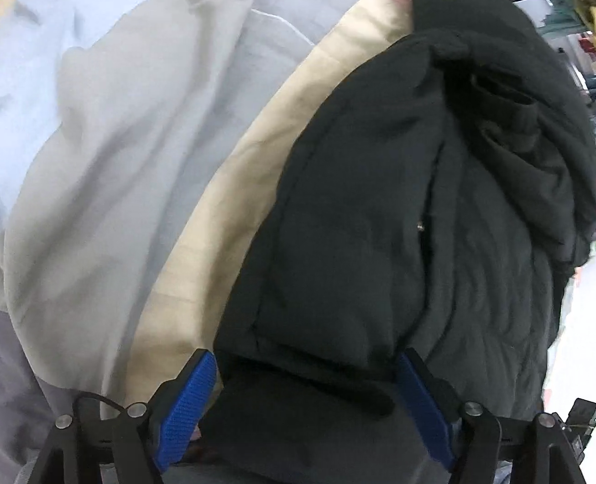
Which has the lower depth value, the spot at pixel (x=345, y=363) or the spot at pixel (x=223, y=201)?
The spot at pixel (x=345, y=363)
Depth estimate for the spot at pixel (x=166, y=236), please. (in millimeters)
About 117mm
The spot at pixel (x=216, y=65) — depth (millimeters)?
About 126mm
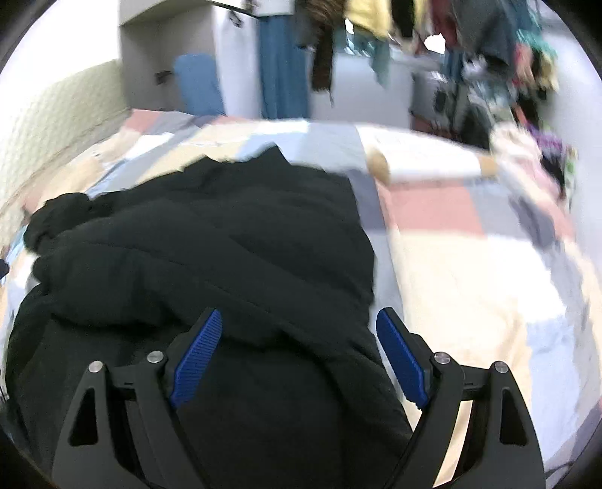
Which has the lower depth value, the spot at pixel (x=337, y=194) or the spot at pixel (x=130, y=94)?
The spot at pixel (x=337, y=194)
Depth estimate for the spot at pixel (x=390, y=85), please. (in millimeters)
About 1610mm
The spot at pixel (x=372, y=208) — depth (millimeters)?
About 352mm
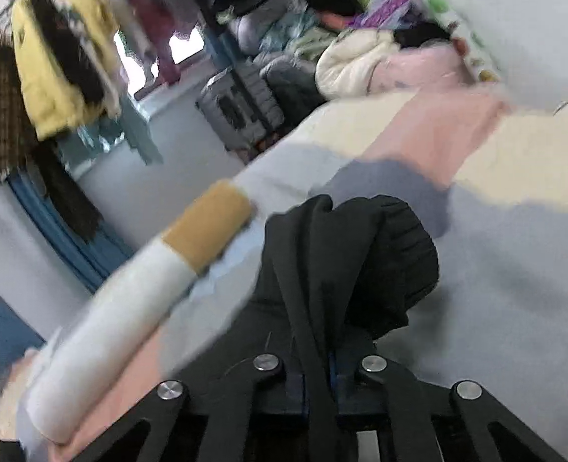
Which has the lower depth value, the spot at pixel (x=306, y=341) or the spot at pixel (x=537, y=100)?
The spot at pixel (x=306, y=341)
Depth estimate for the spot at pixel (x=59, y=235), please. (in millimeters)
About 1682mm
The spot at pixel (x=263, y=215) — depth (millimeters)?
About 457mm
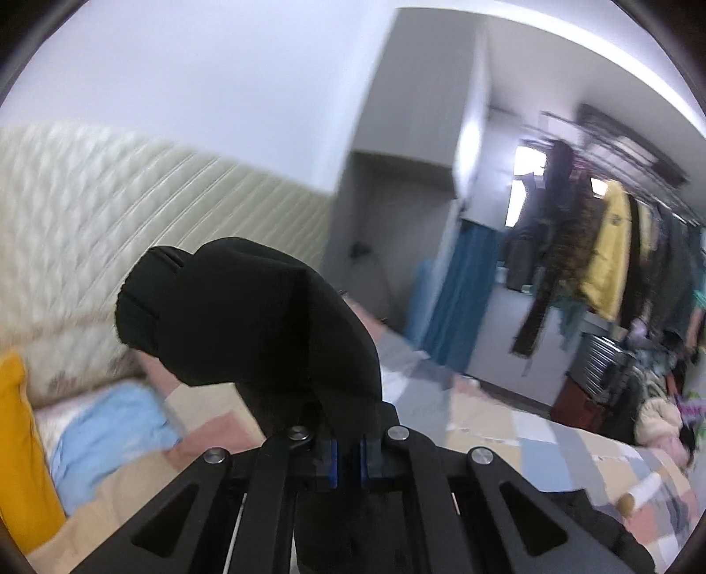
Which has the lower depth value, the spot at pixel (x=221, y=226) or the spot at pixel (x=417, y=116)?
The spot at pixel (x=221, y=226)
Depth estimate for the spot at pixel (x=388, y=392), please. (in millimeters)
About 719mm
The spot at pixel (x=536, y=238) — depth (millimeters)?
About 1258mm
